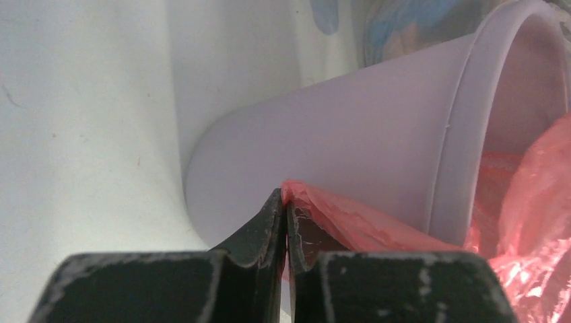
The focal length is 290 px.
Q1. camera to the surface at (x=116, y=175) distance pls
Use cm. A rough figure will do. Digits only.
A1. 27

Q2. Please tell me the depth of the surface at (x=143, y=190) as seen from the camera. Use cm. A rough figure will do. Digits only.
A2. 29

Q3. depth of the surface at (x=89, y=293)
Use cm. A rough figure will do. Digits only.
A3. 3

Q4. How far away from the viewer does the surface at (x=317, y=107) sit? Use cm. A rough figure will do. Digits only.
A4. 16

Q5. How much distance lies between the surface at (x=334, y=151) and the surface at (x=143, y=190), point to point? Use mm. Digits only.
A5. 222

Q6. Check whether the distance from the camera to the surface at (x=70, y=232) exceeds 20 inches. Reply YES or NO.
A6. NO

